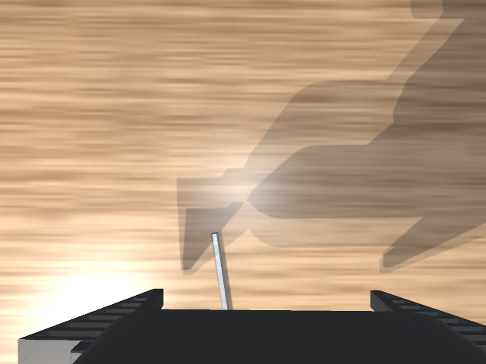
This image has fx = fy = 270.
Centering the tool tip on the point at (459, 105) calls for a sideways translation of 11.2 cm right.
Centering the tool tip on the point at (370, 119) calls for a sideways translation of 6.1 cm right.
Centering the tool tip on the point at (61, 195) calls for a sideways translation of 11.8 cm left.
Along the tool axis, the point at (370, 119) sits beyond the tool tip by 1.7 cm.
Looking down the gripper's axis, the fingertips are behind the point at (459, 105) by 1.7 cm.
